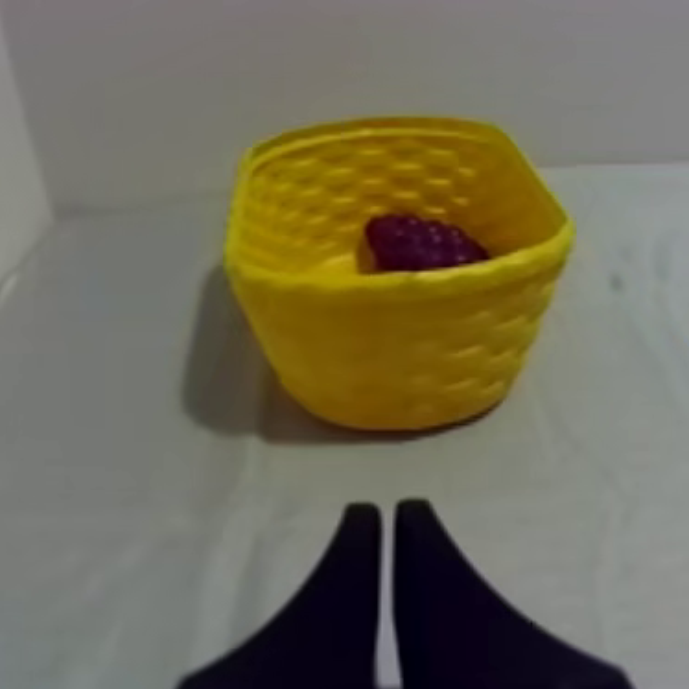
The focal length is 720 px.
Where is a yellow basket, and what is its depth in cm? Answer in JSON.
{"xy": [393, 345], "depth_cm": 35.5}
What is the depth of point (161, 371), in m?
0.48
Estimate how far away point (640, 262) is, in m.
0.51
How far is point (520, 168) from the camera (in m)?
0.43
